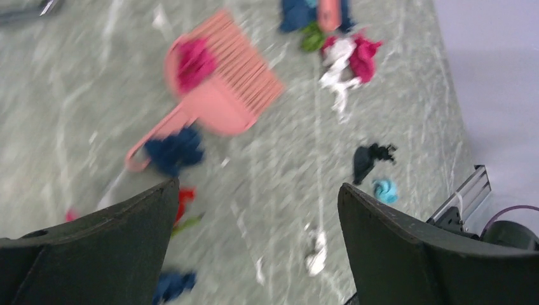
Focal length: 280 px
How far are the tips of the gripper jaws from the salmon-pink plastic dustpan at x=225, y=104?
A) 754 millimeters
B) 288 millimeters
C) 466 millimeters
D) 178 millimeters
D
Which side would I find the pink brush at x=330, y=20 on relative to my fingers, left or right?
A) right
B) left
A
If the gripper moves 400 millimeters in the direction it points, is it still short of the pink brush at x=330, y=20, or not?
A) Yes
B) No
B
